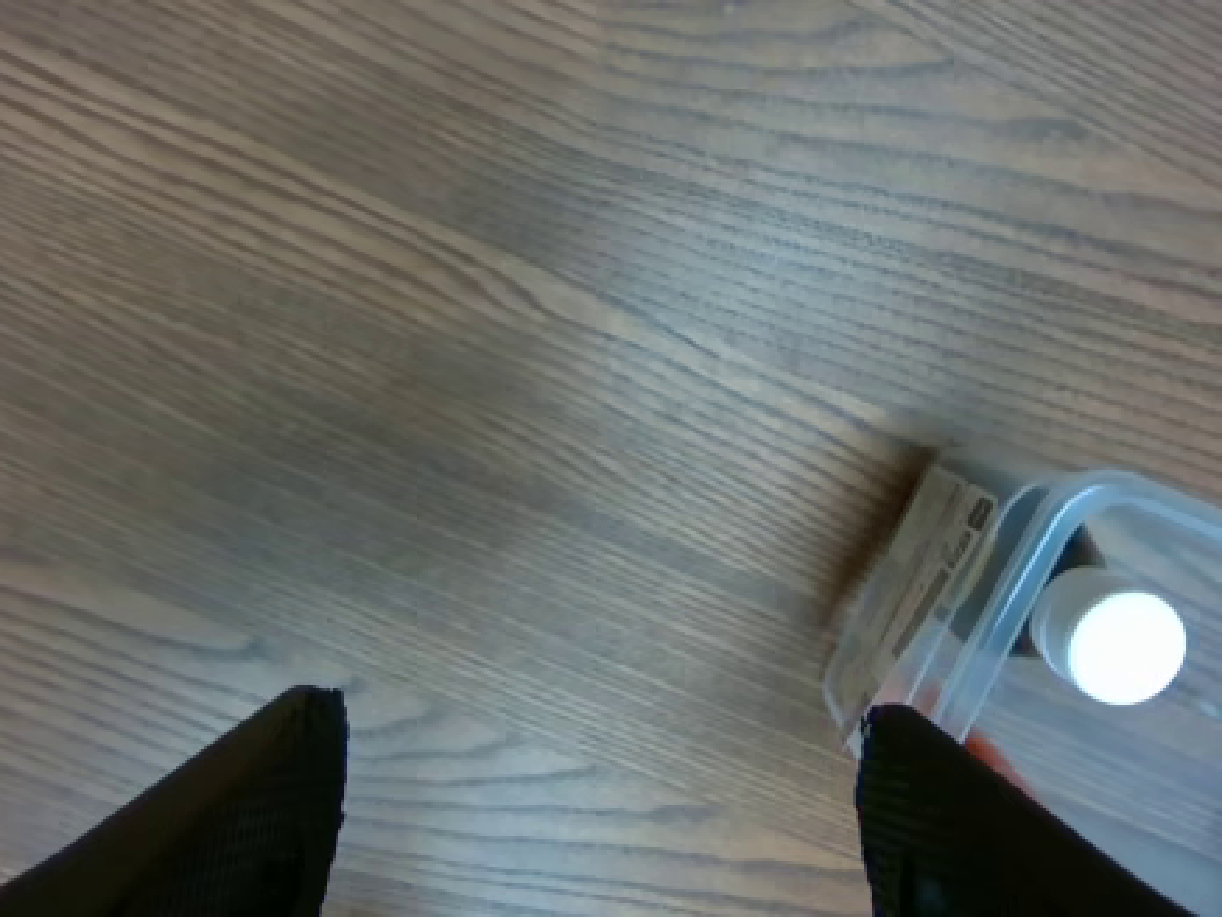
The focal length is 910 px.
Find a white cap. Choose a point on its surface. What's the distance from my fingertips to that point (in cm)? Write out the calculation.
Where the fingertips would meet: pixel (589, 738), depth ≈ 9.5 cm
White cap: pixel (1108, 633), depth ≈ 21.8 cm
Forward = object depth - fingertip depth = 21.8 - 9.5 = 12.3 cm
Right of the fingertips ≈ 12.4 cm
Down from the fingertips ≈ 1.9 cm
Straight-line distance = √(forward² + right² + down²) = √(12.3² + 12.4² + 1.9²) = 17.6 cm
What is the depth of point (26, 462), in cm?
30.9
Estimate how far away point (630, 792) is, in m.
0.344
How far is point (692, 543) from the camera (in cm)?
32.9
